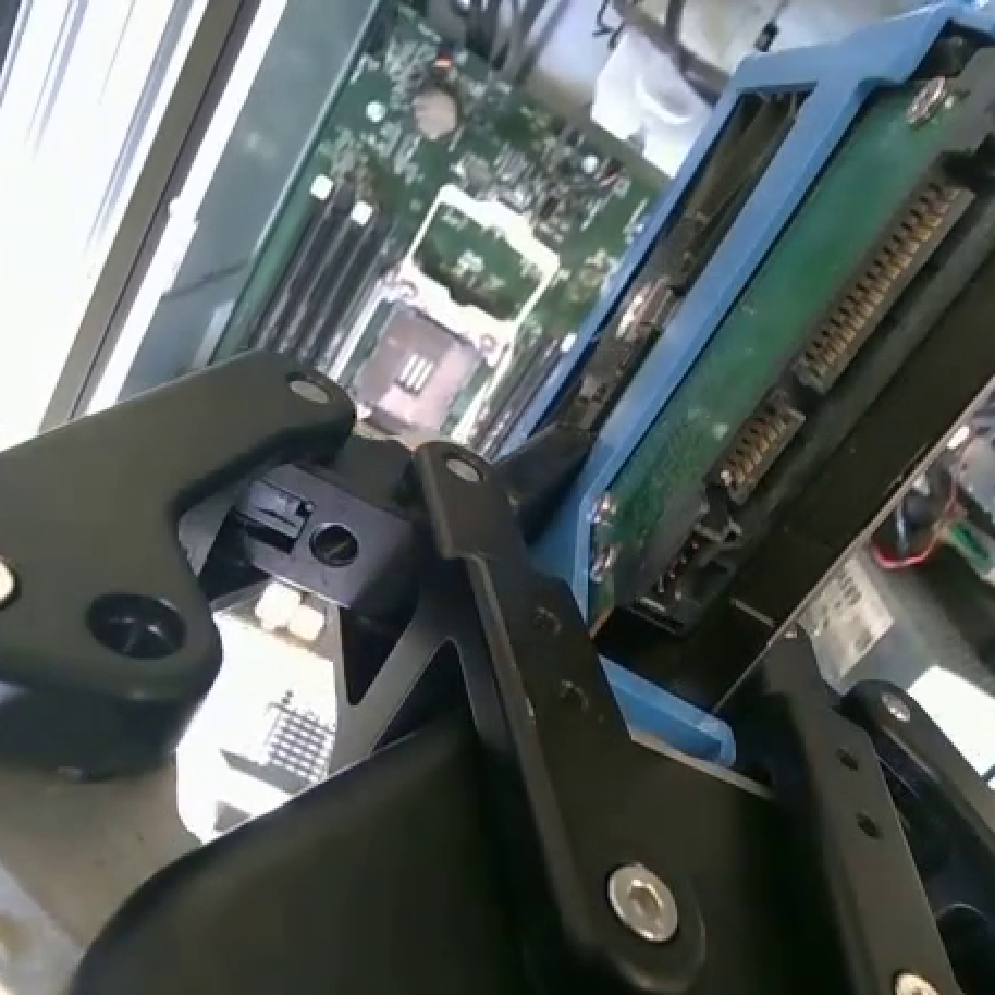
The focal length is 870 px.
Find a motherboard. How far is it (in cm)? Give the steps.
Location: (458, 218)
Edge pixels: (361, 411), (523, 93)
Apparent size = sqrt((523 - 361)^2 + (411 - 93)^2) = 357 px
Physical size ≈ 18.0 cm
Distance = focal length * physical size / apparent size = 870 * 18.0 / 357 = 43.9 cm
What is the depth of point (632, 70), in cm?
32.3
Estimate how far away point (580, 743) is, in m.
0.077
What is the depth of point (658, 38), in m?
0.319
